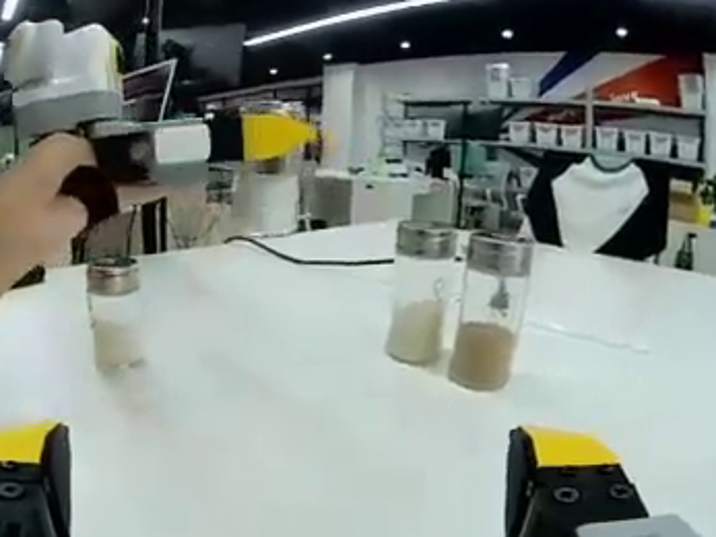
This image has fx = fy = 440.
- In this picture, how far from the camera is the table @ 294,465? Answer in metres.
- 0.24 m.
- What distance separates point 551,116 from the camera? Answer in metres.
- Around 4.64 m.
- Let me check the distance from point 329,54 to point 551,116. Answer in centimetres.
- About 300 cm, straight-line.
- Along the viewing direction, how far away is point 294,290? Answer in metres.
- Around 0.58 m.
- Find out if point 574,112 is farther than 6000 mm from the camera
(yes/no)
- No
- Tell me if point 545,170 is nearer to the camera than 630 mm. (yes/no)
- No
